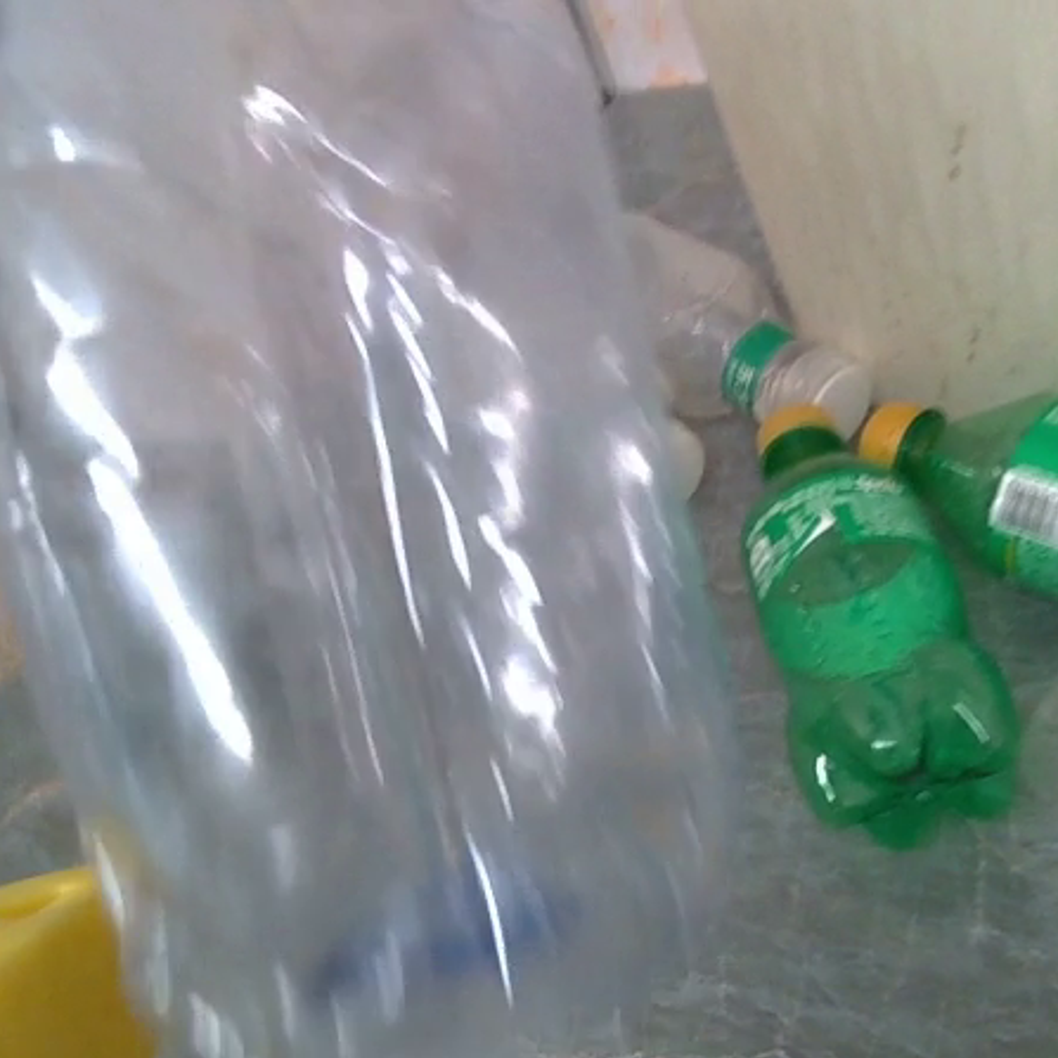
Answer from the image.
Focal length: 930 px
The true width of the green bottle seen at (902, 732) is 56 millimetres.
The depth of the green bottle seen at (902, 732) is 230 millimetres.
